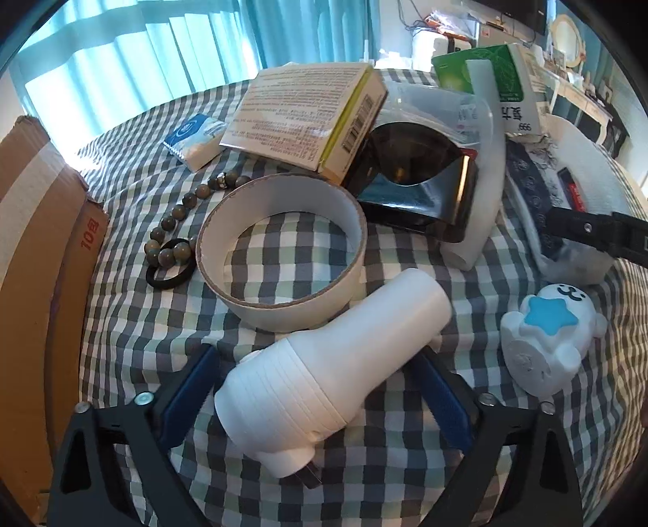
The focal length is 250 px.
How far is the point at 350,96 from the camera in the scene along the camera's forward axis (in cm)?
10.1

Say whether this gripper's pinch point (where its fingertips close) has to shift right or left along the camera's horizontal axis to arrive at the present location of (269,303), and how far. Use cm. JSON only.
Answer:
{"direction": "left", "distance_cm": 2.3}

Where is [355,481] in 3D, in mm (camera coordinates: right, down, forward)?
(18, 91, 82)

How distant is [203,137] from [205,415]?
0.682 ft

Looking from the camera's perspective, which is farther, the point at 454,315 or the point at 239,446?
the point at 454,315

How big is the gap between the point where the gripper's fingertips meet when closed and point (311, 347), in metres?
0.049

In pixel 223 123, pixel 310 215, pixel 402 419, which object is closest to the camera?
pixel 402 419

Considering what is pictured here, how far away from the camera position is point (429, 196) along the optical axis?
107mm

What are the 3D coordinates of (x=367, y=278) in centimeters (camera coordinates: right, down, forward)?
(2.7, 0.1, 12.3)

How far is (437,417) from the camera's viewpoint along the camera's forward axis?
0.077m

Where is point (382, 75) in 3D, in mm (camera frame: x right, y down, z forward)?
(81, -236, 214)

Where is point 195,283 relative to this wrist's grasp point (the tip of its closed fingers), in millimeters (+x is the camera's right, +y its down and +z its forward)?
(-69, -31, 5)

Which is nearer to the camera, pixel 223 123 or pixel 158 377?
pixel 158 377

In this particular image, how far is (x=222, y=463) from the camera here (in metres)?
0.090

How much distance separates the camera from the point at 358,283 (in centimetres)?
11.8

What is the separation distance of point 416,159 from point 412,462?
149 millimetres

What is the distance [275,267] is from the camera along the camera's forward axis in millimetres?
134

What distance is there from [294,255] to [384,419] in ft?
0.311

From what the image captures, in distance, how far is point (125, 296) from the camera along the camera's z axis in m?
0.136

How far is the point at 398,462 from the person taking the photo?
3.32 inches

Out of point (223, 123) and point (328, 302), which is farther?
point (223, 123)

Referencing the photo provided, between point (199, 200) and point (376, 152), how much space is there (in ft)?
0.419

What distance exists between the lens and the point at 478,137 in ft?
0.436

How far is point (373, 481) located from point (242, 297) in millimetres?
114

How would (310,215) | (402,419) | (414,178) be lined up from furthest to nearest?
(310,215), (414,178), (402,419)

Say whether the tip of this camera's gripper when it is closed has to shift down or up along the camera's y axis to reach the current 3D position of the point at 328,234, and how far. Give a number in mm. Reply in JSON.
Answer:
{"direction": "up", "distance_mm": 58}

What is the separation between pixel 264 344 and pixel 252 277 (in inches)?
1.52
